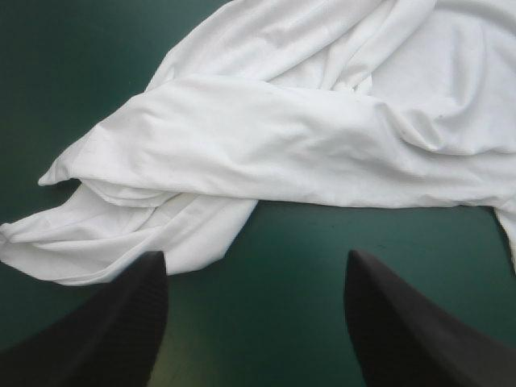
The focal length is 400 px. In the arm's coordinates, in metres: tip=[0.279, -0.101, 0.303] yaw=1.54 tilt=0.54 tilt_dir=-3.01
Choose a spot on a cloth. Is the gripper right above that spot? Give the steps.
Cloth: at (332, 102)
Going straight down, the gripper lands at: (283, 252)
Offset right in the picture: about 0.048 m
Offset up in the picture: about 0.129 m
Picture right, in the arm's axes = (cos(yaw), sin(yaw)) = (cos(1.54), sin(1.54)) = (0.031, 1.000)
Picture up, in the arm's axes = (-sin(yaw), cos(yaw)) = (-1.000, 0.031)
Move = offset right * picture right + offset up * picture up = 0.048 * (0.031, 1.000) + 0.129 * (-1.000, 0.031) = (-0.128, 0.052) m
Target = tip + move = (0.279, -0.101) + (-0.128, 0.052) = (0.151, -0.049) m
Distance to move = sqrt((-0.128)^2 + 0.052^2) = 0.138 m
Lined up (within 0.02 m)? 0.138 >= 0.02, so no
